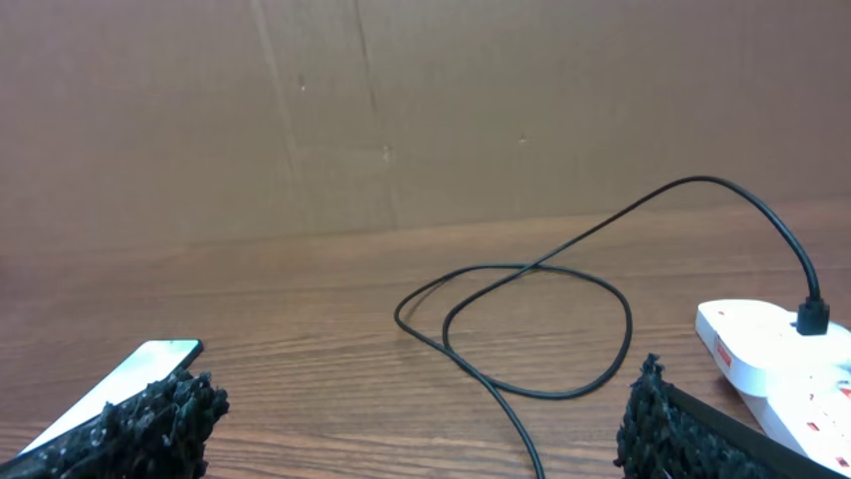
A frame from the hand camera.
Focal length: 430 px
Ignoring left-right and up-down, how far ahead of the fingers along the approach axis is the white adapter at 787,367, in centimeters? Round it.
The forward distance from the fingertips along the approach axis to the white adapter at 787,367 is 13 cm.
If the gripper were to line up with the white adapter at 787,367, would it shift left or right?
Relative to the end effector, the white adapter at 787,367 falls on the right.
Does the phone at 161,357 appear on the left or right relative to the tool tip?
In the photo, the phone at 161,357 is found to the left of the gripper.
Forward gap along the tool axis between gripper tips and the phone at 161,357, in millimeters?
The along-axis distance from the fingertips to the phone at 161,357 works out to 273 mm.
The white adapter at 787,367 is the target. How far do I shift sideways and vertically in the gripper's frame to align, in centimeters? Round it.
The alignment correction needed for the white adapter at 787,367 in the end effector's frame is 22 cm to the right and 11 cm down.
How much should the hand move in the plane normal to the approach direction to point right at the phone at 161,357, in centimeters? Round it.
The sideways and vertical offset from the gripper's axis to the phone at 161,357 is 27 cm to the left and 22 cm down.
